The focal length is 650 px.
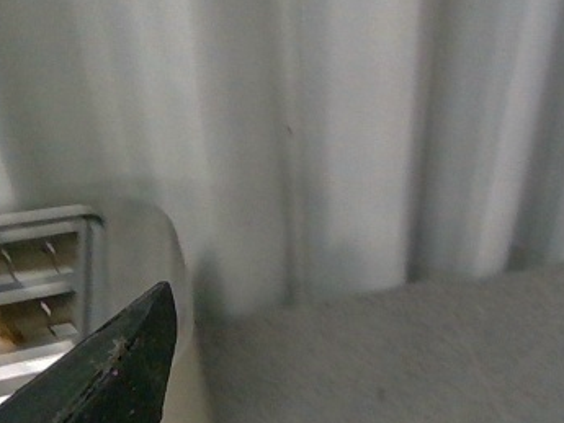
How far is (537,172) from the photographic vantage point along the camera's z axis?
1.992 ft

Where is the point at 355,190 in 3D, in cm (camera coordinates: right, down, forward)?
(6.4, -1.9, 56.4)

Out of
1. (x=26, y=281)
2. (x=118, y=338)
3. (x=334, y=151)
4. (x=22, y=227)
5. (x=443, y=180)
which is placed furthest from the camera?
(x=443, y=180)

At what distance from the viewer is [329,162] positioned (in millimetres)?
563

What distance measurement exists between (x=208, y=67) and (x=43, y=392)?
1.322 feet

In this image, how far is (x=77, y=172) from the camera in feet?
1.81

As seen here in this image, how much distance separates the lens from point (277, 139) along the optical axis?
1.810ft

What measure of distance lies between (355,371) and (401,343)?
51 mm

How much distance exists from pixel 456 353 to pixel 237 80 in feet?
0.98

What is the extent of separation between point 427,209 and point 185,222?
0.23m

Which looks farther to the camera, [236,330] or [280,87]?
[236,330]

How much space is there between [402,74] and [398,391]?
258mm

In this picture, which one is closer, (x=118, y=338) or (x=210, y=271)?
(x=118, y=338)

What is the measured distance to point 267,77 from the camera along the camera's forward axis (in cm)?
51.1

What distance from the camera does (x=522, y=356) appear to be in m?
0.56

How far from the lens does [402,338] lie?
58.4 centimetres

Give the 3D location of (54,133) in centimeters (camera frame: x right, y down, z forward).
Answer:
(-17.2, -6.1, 52.3)

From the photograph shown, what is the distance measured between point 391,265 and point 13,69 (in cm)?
34.9

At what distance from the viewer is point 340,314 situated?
2.011 feet

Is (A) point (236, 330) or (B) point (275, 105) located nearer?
(B) point (275, 105)

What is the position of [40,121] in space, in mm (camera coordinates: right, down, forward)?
(-178, -68, 509)

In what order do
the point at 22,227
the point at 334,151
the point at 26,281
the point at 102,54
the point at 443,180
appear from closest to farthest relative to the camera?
1. the point at 26,281
2. the point at 22,227
3. the point at 102,54
4. the point at 334,151
5. the point at 443,180

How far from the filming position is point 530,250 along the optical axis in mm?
670
